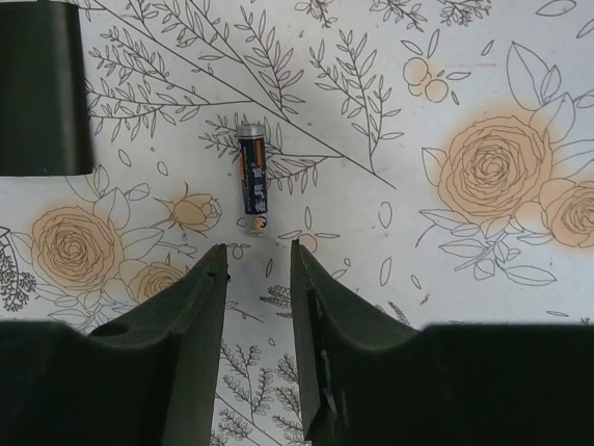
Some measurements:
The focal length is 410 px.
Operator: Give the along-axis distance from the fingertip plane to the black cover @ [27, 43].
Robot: 2.1 inches
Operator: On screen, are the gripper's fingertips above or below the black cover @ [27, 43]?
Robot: below
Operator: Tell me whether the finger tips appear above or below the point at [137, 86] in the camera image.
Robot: below
